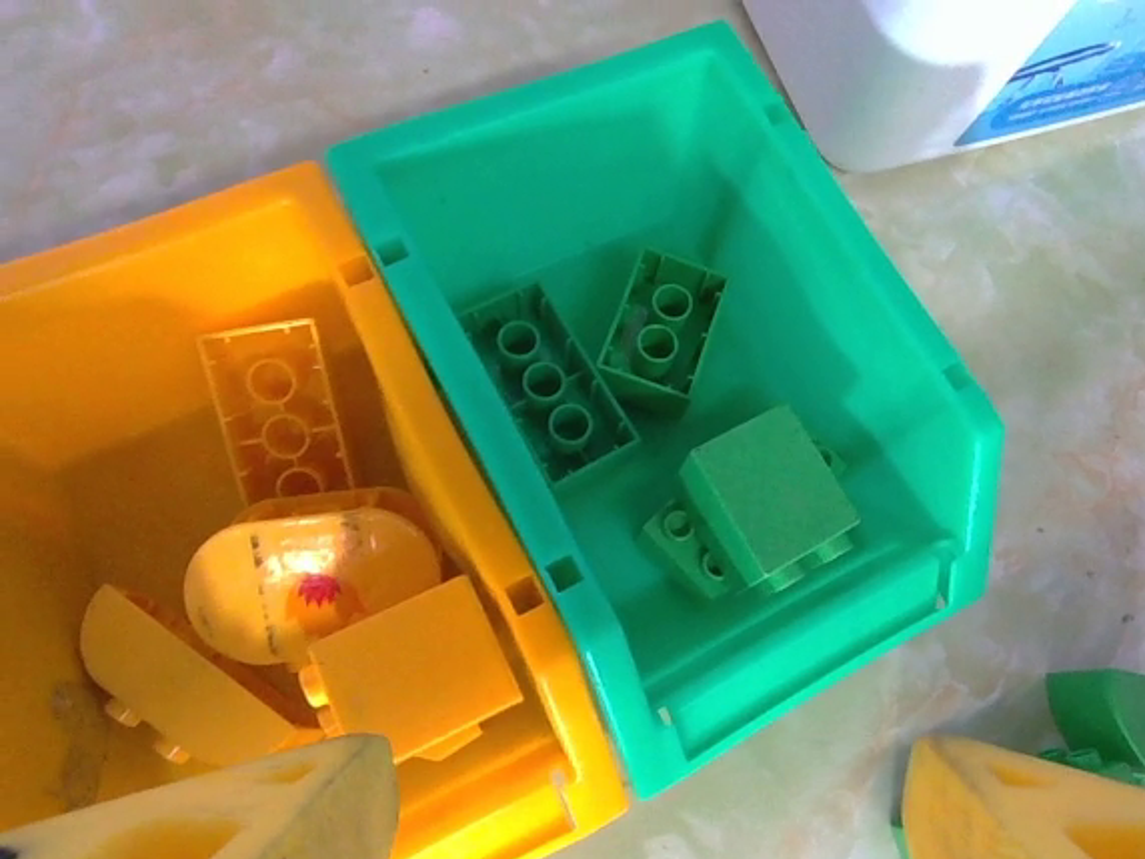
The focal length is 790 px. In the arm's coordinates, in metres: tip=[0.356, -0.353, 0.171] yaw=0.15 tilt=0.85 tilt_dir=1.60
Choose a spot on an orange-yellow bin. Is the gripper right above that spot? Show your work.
Orange-yellow bin: pixel (117, 481)
Where the gripper would land: (594, 736)
Gap right in the image ≈ -0.144 m
Gap up in the image ≈ 0.070 m
Image right, in the arm's axes = (cos(yaw), sin(yaw)) = (cos(0.15), sin(0.15)) = (0.989, 0.149)
Image up, in the arm's axes = (-sin(yaw), cos(yaw)) = (-0.149, 0.989)
Move = gap right · image right + gap up · image up = -0.144 · (0.989, 0.149) + 0.070 · (-0.149, 0.989) = (-0.153, 0.048) m
New position = tip + move = (0.356, -0.353) + (-0.153, 0.048) = (0.203, -0.305) m
Distance to move = √((-0.153)² + 0.048²) = 0.160 m
Lined up (within 0.02 m)? 0.160 ≥ 0.02, so no
